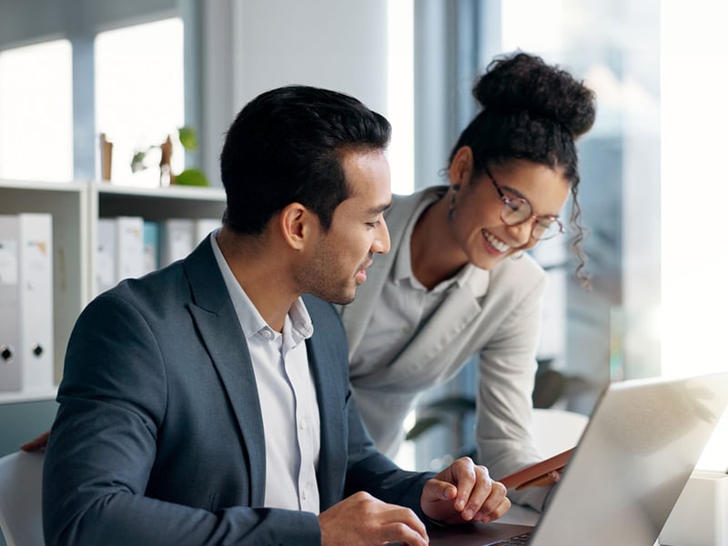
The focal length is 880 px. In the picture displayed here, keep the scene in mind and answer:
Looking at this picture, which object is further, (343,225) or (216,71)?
(216,71)

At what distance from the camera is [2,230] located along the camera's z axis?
89.7 inches

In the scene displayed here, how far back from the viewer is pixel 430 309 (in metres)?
2.02

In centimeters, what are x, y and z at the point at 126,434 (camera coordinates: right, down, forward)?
(-30, 21, 113)

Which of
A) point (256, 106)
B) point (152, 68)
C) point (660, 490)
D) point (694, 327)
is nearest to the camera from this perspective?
point (660, 490)

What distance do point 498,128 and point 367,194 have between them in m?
0.55

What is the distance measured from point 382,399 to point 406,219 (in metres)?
0.47

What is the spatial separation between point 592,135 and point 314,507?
6.72ft

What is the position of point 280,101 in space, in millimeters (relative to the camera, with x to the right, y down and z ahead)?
(-129, -266, 1373)

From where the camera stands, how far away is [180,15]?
11.0ft

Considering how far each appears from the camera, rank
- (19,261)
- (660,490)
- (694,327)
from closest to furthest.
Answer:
(660,490), (19,261), (694,327)

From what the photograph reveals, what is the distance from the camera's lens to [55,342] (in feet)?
7.98

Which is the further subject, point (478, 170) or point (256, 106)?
point (478, 170)

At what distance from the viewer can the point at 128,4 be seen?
321 centimetres

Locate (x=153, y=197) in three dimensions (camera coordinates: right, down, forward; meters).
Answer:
(-0.65, -0.23, 2.71)

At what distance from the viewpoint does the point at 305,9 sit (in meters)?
3.47

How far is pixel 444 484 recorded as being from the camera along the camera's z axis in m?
1.30

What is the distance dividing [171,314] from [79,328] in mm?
131

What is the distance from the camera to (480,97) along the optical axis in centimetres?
193

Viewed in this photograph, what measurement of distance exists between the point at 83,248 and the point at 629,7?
191 cm

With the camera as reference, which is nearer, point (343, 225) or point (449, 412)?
point (343, 225)

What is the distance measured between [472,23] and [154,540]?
9.58ft

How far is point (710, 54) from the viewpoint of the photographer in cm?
266
